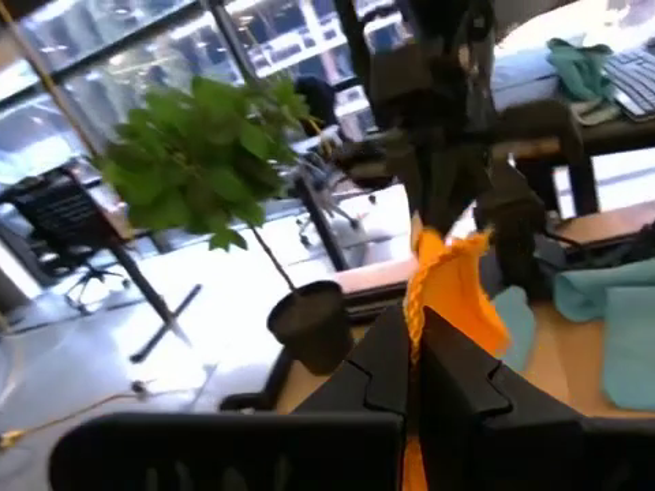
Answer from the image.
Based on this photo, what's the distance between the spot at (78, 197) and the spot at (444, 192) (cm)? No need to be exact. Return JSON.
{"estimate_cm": 238}
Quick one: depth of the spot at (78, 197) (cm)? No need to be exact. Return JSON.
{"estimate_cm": 229}
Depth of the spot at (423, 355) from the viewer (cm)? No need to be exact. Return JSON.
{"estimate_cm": 8}
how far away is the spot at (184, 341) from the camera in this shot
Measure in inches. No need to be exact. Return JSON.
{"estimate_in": 117}
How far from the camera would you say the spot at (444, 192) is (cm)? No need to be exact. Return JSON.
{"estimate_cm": 31}
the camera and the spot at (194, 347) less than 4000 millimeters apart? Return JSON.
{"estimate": true}
